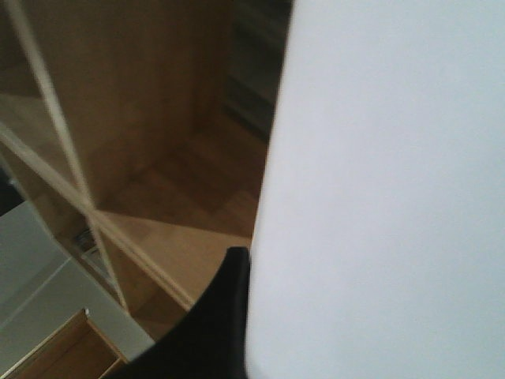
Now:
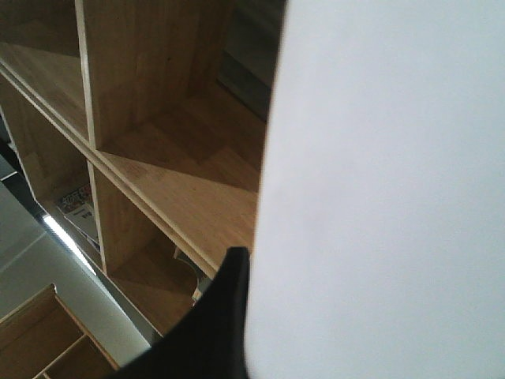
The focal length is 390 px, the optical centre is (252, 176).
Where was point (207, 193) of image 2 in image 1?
[223, 249]
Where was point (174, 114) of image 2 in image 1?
[180, 155]
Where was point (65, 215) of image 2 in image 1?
[83, 254]
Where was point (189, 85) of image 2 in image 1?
[194, 121]
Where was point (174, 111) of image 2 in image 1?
[180, 153]
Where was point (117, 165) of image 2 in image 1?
[118, 226]
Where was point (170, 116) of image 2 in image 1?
[176, 159]
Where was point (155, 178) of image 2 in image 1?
[162, 238]
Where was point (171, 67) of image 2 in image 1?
[170, 108]
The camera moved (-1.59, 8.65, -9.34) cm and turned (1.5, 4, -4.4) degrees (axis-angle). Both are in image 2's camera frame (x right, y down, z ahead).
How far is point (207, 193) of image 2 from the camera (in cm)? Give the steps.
In image 1: (223, 249)
Lens distortion: small
Corrected for the turn = (223, 249) rotated by (-1.5, -4, 4.4) degrees = (189, 257)
Parallax in y = 257 − 193 = 64 px
Pixels from centre = 257 − 176 = 81 px
Depth = (focal length × move down − pixels from centre × move ahead) / parallax = (390 × 8.65 − 81 × (-9.34)) / 64 = (3373.5 − (-756.54)) / 64 = 4130.04 / 64 = 64.5 cm
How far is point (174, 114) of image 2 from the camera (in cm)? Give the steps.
In image 1: (180, 155)
Lens distortion: small
Corrected for the turn = (180, 155) rotated by (-1.5, -4, 4.4) degrees = (153, 158)
Parallax in y = 158 − 114 = 44 px
Pixels from centre = 158 − 176 = -18 px
Depth = (focal length × move down − pixels from centre × move ahead) / parallax = (390 × 8.65 − (-18) × (-9.34)) / 44 = (3373.5 − 168.12) / 44 = 3205.38 / 44 = 72.8 cm
